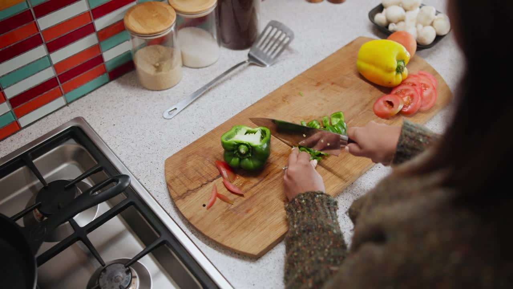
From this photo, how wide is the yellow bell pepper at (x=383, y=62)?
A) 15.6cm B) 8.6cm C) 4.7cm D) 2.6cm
B) 8.6cm
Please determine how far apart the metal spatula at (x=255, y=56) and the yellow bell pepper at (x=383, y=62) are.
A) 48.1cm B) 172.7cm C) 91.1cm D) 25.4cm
D) 25.4cm
